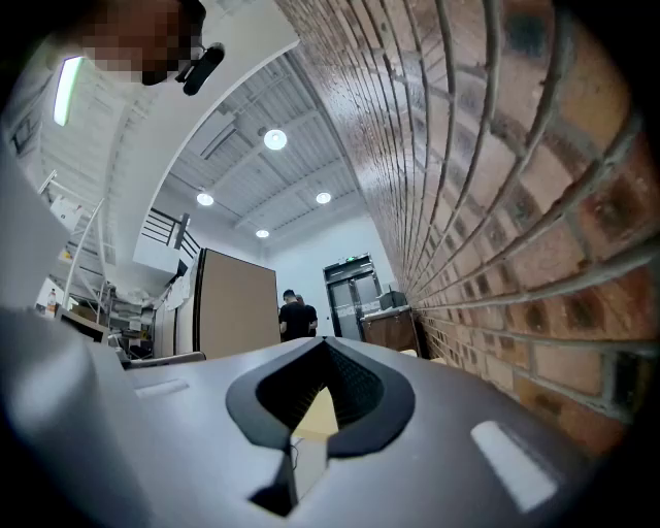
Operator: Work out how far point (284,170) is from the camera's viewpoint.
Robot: 15.2 feet
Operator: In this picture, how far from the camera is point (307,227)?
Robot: 21.8 feet
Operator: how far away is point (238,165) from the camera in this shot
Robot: 12.3 feet
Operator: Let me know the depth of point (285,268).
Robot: 21.4 feet
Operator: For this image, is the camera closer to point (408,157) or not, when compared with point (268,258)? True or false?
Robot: true
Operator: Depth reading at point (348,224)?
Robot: 19.5 feet
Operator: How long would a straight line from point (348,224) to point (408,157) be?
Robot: 18.8 feet
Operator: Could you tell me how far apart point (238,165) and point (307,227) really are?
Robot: 11.9 feet
